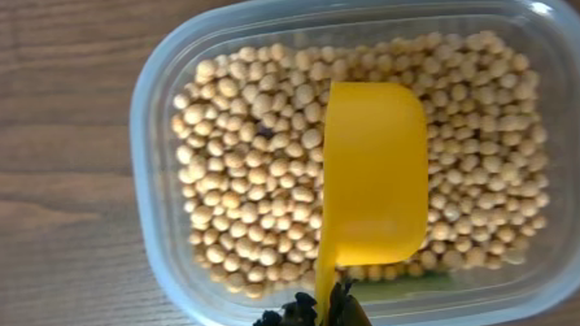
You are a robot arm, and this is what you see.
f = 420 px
<question>Say how far the point at (46,301) is from the point at (101,277). In cm, please.</question>
<answer>3.4 cm</answer>
<question>I want to know how far the point at (485,62) is from the camera. In cm, please.</question>
<answer>15.8 cm</answer>
<question>In this picture, how far from the camera is the point at (101,277) in cm?</question>
<answer>22.4 cm</answer>
<question>How much distance separates the camera from the point at (445,266) in cm?</question>
<answer>16.3 cm</answer>
<question>Can you tell how far the point at (401,78) is from the camera in cm?</question>
<answer>16.3 cm</answer>
<question>What's the distance to the point at (46,301) from the camera position in cm?</question>
<answer>22.7 cm</answer>
